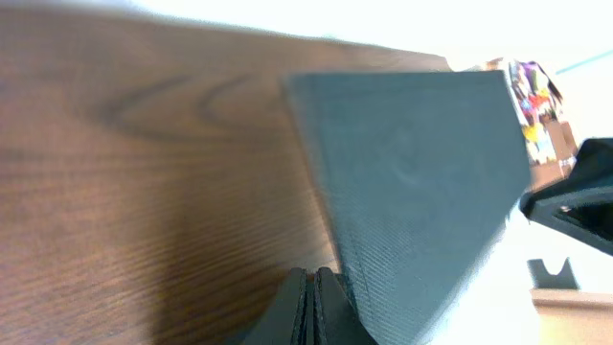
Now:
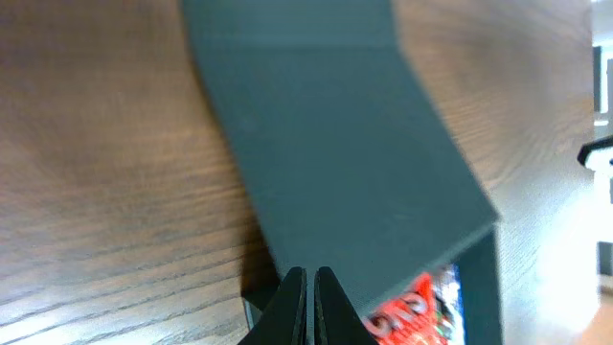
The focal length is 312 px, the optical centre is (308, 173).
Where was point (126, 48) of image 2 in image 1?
[41, 202]
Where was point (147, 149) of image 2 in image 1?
[61, 274]
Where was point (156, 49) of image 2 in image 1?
[66, 197]
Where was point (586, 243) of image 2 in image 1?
[508, 267]
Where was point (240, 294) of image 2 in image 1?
out of view
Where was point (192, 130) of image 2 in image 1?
[101, 251]
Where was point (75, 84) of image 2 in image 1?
out of view
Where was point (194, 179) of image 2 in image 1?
[104, 290]
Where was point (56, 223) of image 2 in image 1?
out of view
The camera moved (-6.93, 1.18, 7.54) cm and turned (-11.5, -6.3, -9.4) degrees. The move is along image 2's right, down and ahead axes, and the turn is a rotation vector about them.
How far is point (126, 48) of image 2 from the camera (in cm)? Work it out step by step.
Match in image 1: (41, 202)
Lens distortion: small
With the camera's turn undone = (41, 202) rotated by (11.5, 6.3, 9.4) degrees = (96, 101)
Disparity in y = 101 - 48 = 53 px
Pixels from centre = 101 - 173 = -72 px
Depth = (focal length · move down - pixels from centre · move ahead) / disparity = (312 · 1.18 - (-72) · 7.54) / 53 = (368.16 - (-542.88)) / 53 = 911.04 / 53 = 17.2 cm
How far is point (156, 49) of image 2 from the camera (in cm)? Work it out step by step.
Match in image 1: (66, 197)
Lens distortion: small
With the camera's turn undone = (66, 197) rotated by (11.5, 6.3, 9.4) degrees = (118, 100)
Disparity in y = 100 - 49 = 51 px
Pixels from centre = 100 - 173 = -73 px
Depth = (focal length · move down - pixels from centre · move ahead) / disparity = (312 · 1.18 - (-73) · 7.54) / 51 = (368.16 - (-550.42)) / 51 = 918.58 / 51 = 18.0 cm
